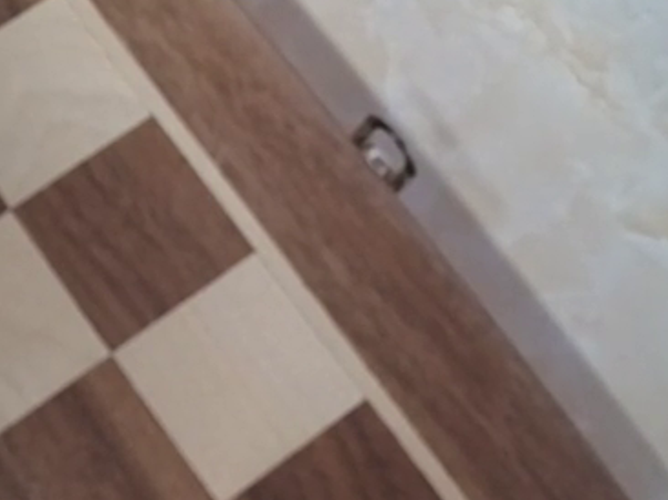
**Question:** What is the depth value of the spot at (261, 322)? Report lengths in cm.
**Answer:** About 15.3 cm.

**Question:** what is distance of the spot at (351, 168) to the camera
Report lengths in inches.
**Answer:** I'd say 6.4 in.

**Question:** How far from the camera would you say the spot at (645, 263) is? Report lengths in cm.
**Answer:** Depth: 19.1 cm.

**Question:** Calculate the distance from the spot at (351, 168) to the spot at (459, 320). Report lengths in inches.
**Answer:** Somewhere around 1.3 in.

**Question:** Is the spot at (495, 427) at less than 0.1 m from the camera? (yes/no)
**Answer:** No

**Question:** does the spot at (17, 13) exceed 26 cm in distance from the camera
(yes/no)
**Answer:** No

